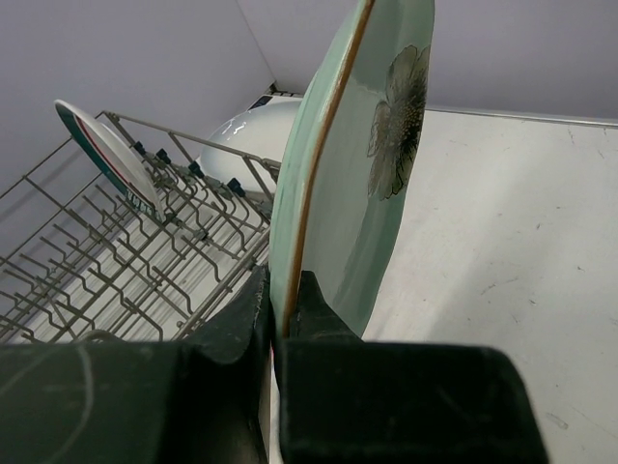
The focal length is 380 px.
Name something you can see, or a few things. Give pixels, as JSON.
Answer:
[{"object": "plate", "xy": [367, 174]}]

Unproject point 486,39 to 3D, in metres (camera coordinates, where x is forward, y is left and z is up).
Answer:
(0.466, -0.230, 0.244)

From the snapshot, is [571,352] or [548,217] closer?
[571,352]

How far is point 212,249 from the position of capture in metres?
0.498

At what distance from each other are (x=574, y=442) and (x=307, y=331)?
284 mm

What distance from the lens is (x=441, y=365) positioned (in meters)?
0.032

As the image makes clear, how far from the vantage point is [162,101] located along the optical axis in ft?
2.131

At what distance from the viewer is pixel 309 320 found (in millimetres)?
91

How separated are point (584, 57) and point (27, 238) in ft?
2.528

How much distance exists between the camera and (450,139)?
1.590 ft

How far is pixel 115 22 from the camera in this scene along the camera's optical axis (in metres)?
0.564

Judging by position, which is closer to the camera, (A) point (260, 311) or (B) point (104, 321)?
(A) point (260, 311)

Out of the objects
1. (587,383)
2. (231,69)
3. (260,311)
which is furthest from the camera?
(231,69)

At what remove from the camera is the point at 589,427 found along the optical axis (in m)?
0.261

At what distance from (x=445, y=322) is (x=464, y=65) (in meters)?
0.360

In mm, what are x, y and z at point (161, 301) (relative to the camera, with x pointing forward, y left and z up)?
(483, 179, -84)

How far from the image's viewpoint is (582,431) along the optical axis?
10.28 inches

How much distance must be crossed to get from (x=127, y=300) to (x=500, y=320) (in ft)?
1.429
